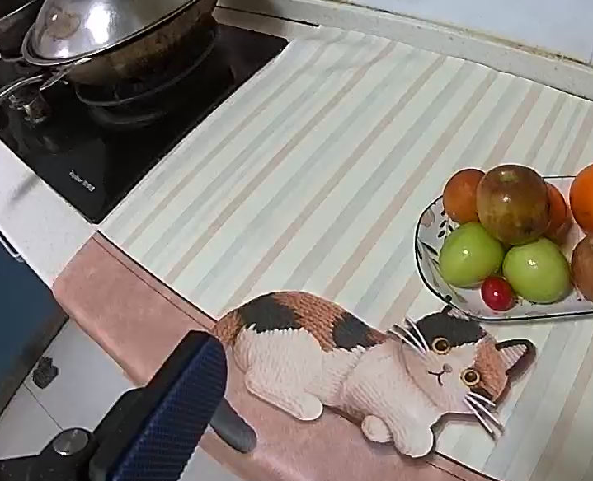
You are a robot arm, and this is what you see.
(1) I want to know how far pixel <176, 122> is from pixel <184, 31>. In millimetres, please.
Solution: 127 millimetres.
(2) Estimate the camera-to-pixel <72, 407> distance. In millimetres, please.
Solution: 1332 millimetres.
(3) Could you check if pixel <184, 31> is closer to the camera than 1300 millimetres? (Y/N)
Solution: Y.
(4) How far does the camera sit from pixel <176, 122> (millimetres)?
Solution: 682 millimetres.
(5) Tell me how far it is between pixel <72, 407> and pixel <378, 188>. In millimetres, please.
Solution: 1227 millimetres.
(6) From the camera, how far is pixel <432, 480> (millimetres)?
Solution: 358 millimetres.
